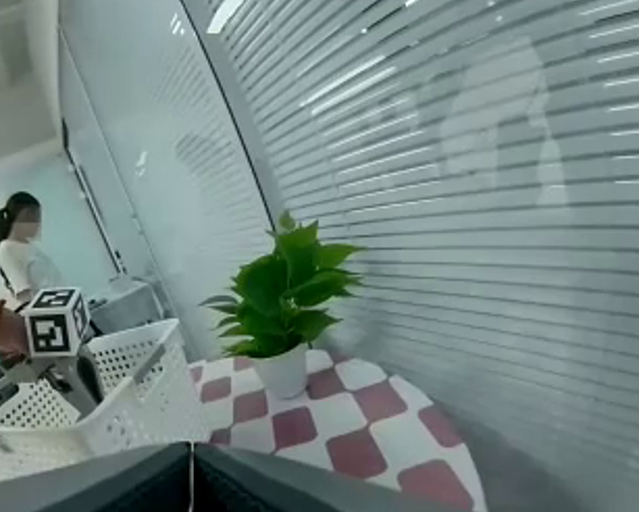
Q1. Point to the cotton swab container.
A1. The camera can't see the cotton swab container from here.

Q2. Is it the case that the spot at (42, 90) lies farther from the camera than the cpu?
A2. No cpu in view, so I can't say.

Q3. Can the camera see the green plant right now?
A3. Yes

